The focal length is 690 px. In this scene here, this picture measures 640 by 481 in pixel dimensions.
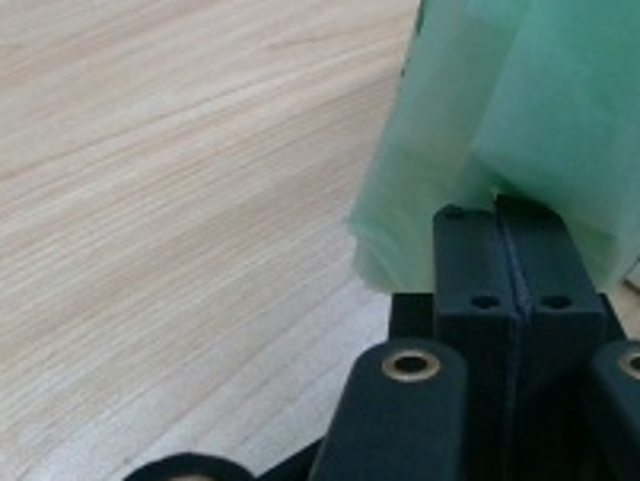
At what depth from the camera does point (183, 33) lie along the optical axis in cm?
26.4

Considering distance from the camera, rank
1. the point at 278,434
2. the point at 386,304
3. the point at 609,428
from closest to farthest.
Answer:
1. the point at 609,428
2. the point at 278,434
3. the point at 386,304

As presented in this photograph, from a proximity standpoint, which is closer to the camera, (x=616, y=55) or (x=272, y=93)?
(x=616, y=55)

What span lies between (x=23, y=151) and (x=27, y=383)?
0.271 feet

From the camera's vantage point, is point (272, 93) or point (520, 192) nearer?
point (520, 192)

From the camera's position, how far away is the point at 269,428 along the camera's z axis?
0.536 feet

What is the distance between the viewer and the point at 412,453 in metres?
0.06

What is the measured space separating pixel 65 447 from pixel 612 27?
143 mm

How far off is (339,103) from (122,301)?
9.7cm

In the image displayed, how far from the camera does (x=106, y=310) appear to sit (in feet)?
0.61

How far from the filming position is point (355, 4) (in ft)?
0.90

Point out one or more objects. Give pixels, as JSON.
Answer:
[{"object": "green film", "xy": [612, 43]}]

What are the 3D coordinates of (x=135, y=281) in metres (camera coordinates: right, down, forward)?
(-0.048, 0.011, 0.192)

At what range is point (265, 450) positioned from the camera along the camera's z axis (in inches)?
6.30

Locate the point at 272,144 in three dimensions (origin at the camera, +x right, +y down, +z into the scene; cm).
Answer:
(-1.4, -3.0, 22.4)

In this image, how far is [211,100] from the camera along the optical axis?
24.0 centimetres

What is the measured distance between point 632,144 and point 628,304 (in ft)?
0.34

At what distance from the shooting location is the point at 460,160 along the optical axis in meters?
0.11
